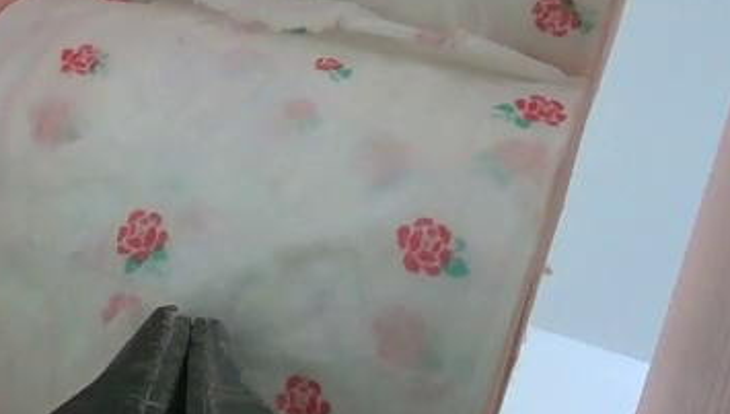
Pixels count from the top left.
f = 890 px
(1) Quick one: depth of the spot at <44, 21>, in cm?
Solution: 17.2 cm
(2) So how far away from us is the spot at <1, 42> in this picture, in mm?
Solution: 170 mm
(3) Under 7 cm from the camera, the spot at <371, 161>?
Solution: No
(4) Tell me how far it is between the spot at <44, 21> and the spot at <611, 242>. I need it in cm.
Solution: 72.8 cm
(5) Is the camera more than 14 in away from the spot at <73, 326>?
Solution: No
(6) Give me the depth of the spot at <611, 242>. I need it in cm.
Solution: 84.1 cm
